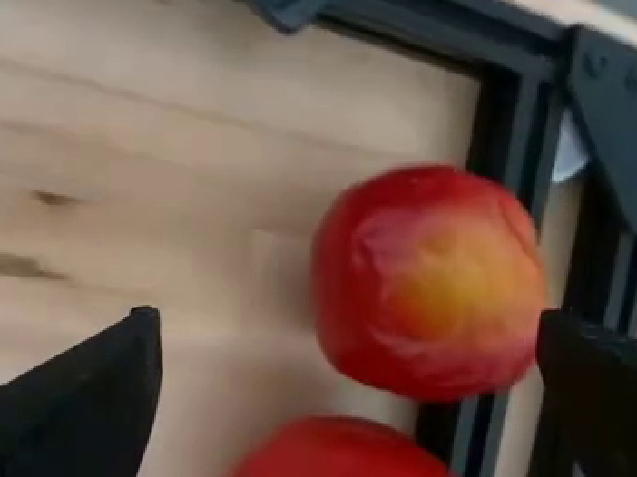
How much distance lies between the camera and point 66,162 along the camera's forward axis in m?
0.150

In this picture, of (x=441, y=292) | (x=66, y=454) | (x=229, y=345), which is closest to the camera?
(x=66, y=454)

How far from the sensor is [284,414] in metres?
0.182

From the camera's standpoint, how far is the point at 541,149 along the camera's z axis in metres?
0.186

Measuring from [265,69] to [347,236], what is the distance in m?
0.058

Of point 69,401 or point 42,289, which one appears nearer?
point 69,401

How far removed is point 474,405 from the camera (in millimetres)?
189

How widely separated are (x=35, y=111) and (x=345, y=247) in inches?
3.37

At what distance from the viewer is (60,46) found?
0.146 metres

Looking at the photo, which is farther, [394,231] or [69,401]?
[394,231]

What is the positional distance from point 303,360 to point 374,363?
0.043 metres

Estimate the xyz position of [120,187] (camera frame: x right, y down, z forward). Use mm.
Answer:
(-53, -14, 156)

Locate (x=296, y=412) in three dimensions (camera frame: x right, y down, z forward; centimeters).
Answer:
(-0.7, 5.4, 18.3)

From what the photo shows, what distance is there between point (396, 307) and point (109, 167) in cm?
8.3

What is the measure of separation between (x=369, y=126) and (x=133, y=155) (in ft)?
0.237

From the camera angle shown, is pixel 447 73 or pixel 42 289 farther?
pixel 447 73

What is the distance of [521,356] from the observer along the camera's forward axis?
5.79 inches

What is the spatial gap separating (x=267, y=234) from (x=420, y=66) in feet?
0.242

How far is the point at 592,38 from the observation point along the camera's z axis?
18.5cm

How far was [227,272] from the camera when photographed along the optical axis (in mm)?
170

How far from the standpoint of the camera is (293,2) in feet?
0.469

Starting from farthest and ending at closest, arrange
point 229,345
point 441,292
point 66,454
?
point 229,345 → point 441,292 → point 66,454

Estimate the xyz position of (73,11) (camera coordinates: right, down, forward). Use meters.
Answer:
(-0.063, -0.058, 0.147)
